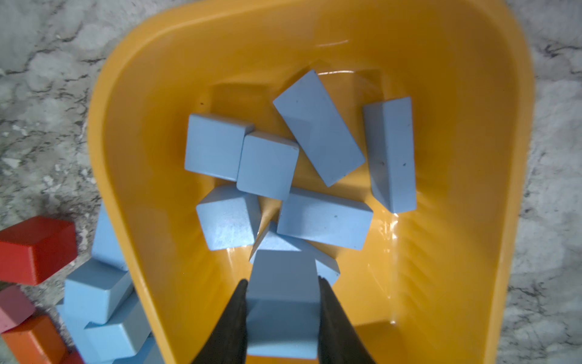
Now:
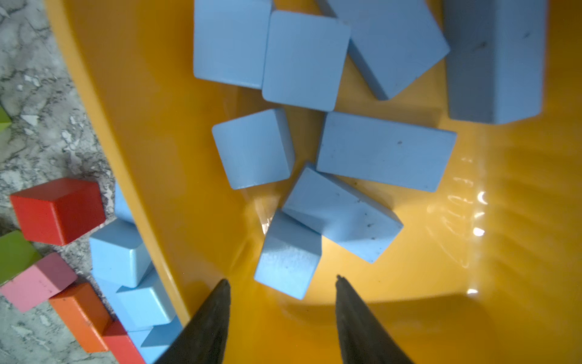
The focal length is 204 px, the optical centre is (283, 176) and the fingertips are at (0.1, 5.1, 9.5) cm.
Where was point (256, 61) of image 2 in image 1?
[233, 164]
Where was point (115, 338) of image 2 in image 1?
out of view
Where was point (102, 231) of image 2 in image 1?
[77, 272]
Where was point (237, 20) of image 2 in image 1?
[220, 137]
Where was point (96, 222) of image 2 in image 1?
[68, 260]
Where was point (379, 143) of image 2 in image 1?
[321, 216]
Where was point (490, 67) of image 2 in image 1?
[386, 178]
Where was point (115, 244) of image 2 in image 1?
[90, 285]
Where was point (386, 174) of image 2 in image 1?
[327, 237]
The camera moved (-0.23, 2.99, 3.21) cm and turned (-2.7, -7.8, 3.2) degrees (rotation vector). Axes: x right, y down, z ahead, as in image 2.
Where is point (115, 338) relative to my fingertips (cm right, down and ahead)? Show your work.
In image 1: out of view, so can't triangulate
Estimated depth ≈ 17.6 cm
Right of the camera ≈ -14.6 cm
Down from the camera ≈ 13.1 cm
From the fingertips = (right, down, depth) − fingertips = (-14.6, 13.1, 17.6) − (0.1, 5.1, 9.5) = (-14.7, 8.0, 8.1) cm
Would the fingertips close on that exact spot? no
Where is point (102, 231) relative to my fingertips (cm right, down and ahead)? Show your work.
In image 1: (77, 272)
Lens distortion: small
Corrected for the turn = (77, 272) rotated by (2.7, 7.8, -3.2) degrees = (134, 260)
Disparity in x = 134 − 102 = 32 px
Pixels from centre = 134 − 283 = -149 px
Depth = (focal length × move right − pixels from centre × move ahead) ÷ disparity = (204 × (-0.23) − (-149) × 3.21) ÷ 32 = (-46.92 − (-478.29)) ÷ 32 = 431.37 ÷ 32 = 13.5 cm
Right of the camera ≈ -12.1 cm
Down from the camera ≈ 3.4 cm
From the fingertips = (right, down, depth) − fingertips = (-12.1, 3.4, 13.5) − (0.1, 5.1, 9.5) = (-12.2, -1.7, 4.0) cm
Would the fingertips close on that exact spot? no
